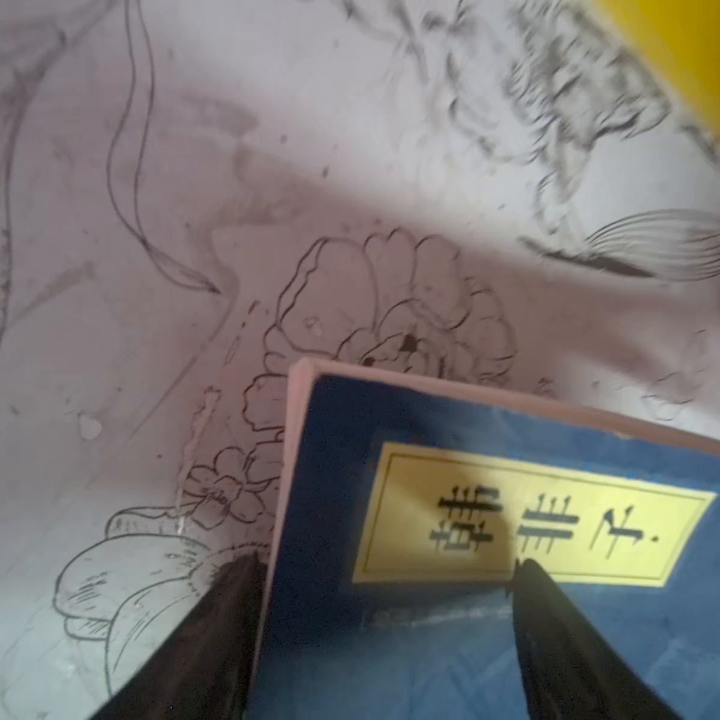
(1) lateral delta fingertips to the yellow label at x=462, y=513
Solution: right 1.7 cm
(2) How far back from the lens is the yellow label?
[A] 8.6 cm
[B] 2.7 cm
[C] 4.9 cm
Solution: [A]
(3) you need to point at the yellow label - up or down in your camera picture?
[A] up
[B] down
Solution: [A]
